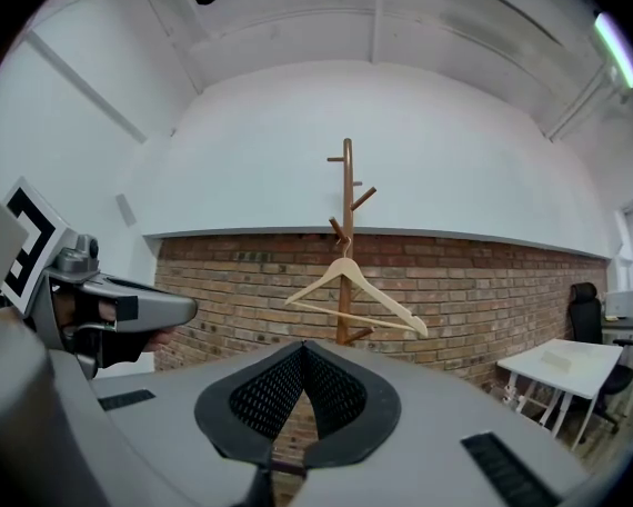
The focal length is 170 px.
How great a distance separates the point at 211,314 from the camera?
0.80m

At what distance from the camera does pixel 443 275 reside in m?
0.72

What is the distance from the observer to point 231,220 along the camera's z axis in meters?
0.75

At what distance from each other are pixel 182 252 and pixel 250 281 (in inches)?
22.45

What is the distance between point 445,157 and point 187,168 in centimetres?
157.3

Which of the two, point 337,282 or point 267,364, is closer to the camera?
point 267,364

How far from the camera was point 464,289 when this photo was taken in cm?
68.5

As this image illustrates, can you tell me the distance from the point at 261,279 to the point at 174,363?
83.8cm

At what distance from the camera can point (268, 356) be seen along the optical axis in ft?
0.26

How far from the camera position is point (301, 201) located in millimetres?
725

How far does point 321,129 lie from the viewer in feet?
2.66

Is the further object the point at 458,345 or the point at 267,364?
the point at 458,345

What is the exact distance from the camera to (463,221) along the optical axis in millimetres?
627

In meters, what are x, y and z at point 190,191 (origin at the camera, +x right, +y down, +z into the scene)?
(-0.758, -0.377, 0.837)

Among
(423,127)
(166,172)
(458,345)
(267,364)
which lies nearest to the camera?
(267,364)

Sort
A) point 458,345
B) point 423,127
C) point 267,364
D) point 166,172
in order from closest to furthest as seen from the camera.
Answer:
point 267,364 < point 458,345 < point 423,127 < point 166,172

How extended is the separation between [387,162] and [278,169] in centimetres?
53.2

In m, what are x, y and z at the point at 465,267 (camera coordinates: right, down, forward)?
(0.773, 0.069, 0.708)

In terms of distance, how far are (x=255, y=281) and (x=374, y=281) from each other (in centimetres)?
58.2

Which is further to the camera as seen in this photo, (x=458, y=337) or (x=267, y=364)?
(x=458, y=337)

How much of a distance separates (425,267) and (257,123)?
1283 mm

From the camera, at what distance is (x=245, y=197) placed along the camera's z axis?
0.77m

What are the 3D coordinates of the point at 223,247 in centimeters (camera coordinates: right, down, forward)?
(-53.3, -3.6, 89.0)
